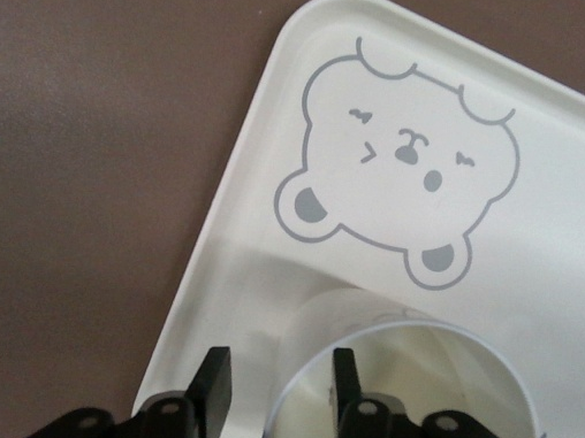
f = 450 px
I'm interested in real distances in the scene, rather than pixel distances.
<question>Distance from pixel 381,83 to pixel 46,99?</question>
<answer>140 mm</answer>
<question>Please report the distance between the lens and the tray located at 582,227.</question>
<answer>205 mm</answer>
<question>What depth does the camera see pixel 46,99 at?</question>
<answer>185 mm</answer>
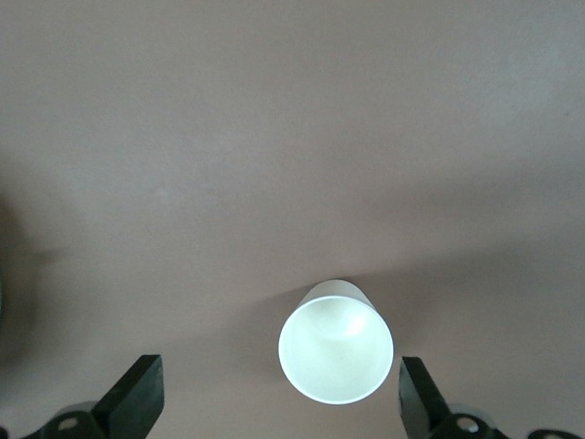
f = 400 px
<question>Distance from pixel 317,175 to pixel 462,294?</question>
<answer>161 mm</answer>
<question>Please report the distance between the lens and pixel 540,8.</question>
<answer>312 mm</answer>
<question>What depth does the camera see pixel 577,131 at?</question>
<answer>318 mm</answer>
